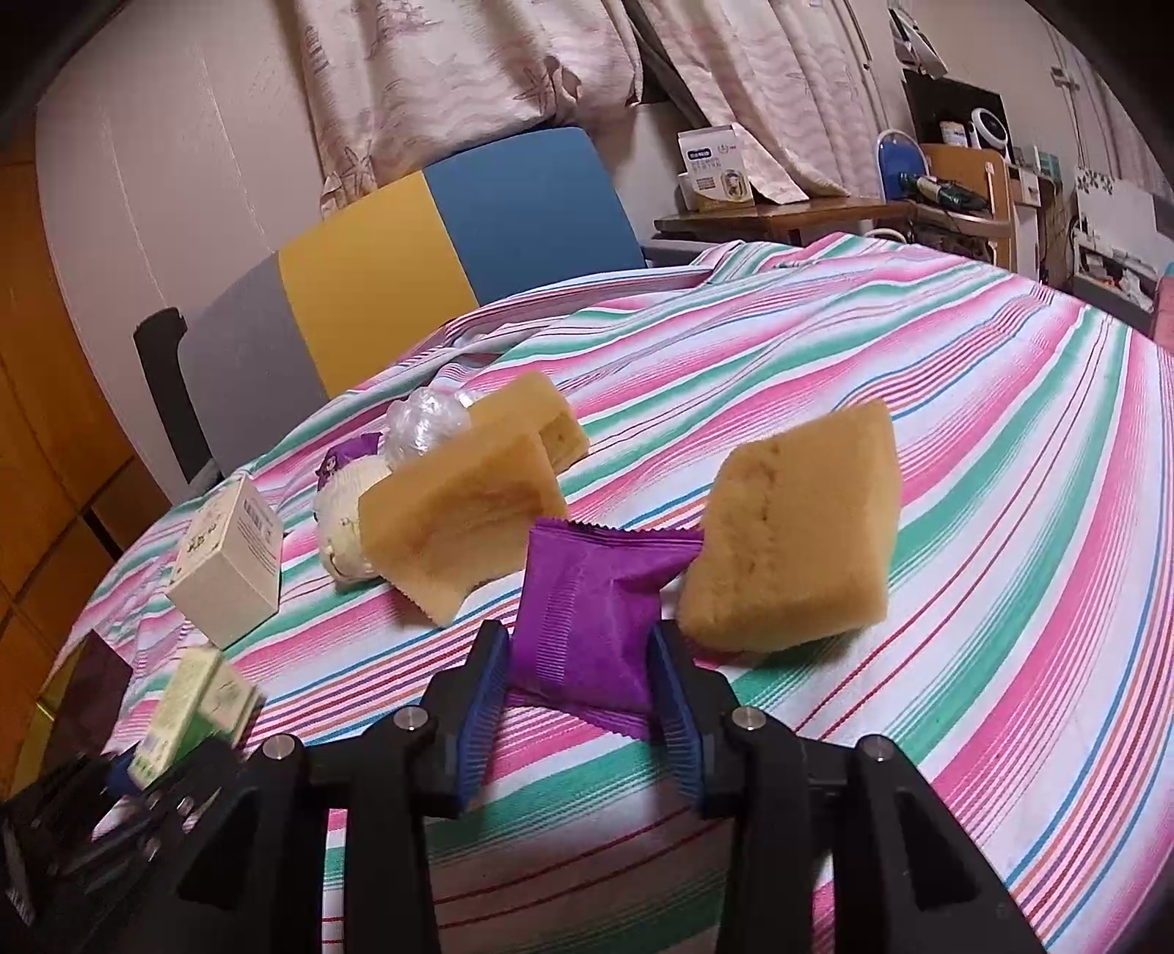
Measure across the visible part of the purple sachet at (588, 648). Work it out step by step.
Real size: about 5.5 cm
Edges: (573, 714), (617, 530)
Size in the image = sqrt((617 - 573)^2 + (714 - 530)^2) = 189 px
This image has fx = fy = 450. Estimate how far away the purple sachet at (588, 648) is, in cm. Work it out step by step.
Depth = focal length * real size / size in the image = 450 * 5.5 / 189 = 13.1 cm
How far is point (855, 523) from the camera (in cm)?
9.4
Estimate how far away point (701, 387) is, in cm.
25.4
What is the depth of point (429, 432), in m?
0.194
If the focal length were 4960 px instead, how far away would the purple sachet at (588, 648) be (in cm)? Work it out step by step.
Depth = focal length * real size / size in the image = 4960 * 5.5 / 189 = 144.3 cm
